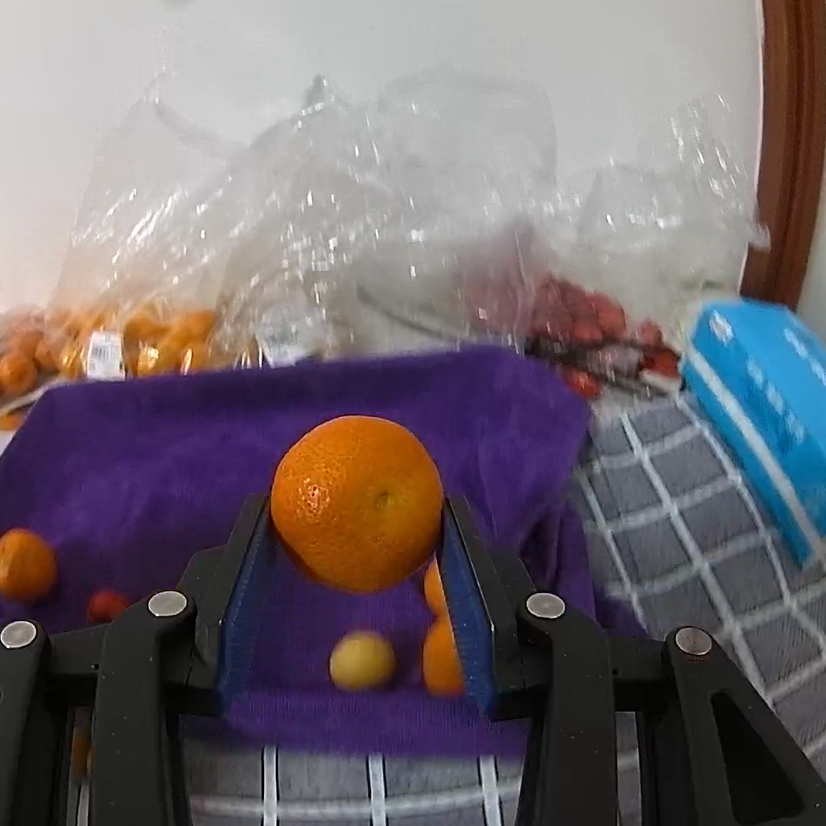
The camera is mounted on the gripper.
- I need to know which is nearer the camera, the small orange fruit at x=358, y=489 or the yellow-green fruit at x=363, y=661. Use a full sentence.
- When the small orange fruit at x=358, y=489 and the yellow-green fruit at x=363, y=661 are compared by distance to the camera, the closer is the small orange fruit.
